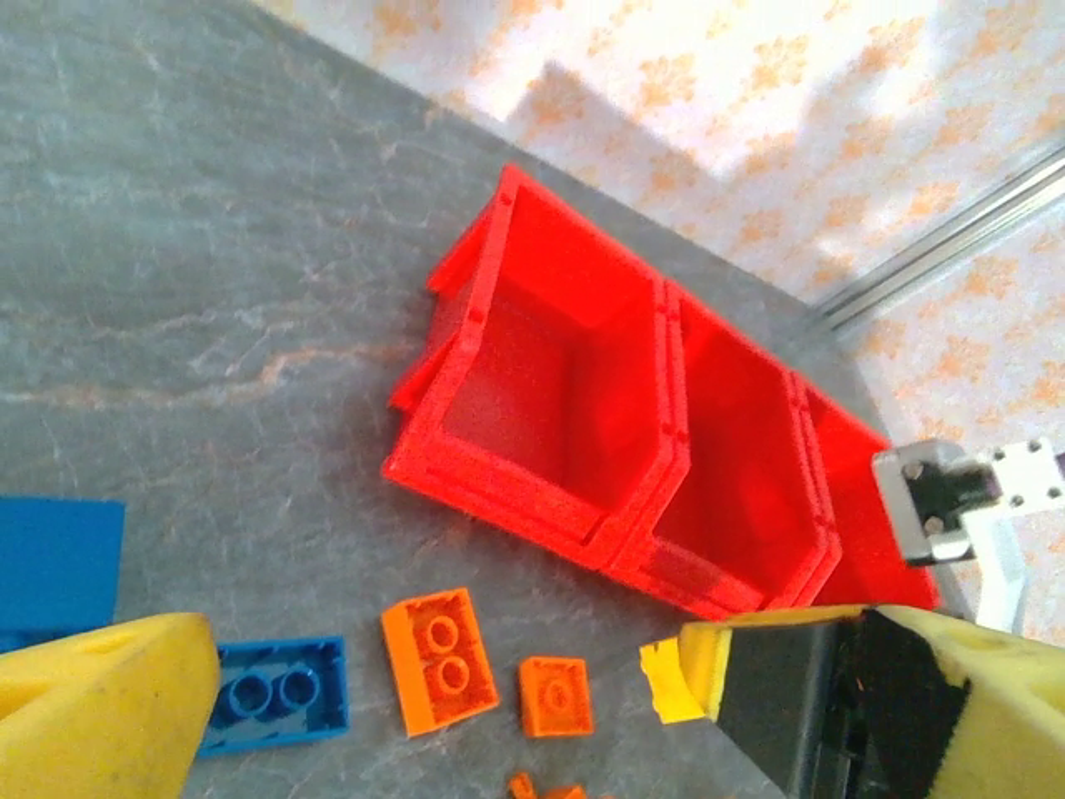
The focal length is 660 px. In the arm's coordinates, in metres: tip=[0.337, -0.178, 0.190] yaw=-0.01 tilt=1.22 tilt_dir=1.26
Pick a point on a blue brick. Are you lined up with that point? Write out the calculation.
Blue brick: pixel (277, 699)
Going straight down, the gripper lands at: (188, 787)
Offset right in the picture ≈ 0.015 m
Offset up in the picture ≈ 0.024 m
Picture right, in the arm's axes = (cos(yaw), sin(yaw)) = (cos(-0.01), sin(-0.01)) = (1.000, -0.010)
Picture up, in the arm's axes = (-sin(yaw), cos(yaw)) = (0.010, 1.000)
Move = offset right × picture right + offset up × picture up = 0.015 × (1.000, -0.010) + 0.024 × (0.010, 1.000) = (0.015, 0.024) m
New position = tip + move = (0.337, -0.178) + (0.015, 0.024) = (0.352, -0.154) m
Distance to move = √(0.015² + 0.024²) = 0.028 m
Lined up (within 0.02 m)? 0.028 ≥ 0.02, so no
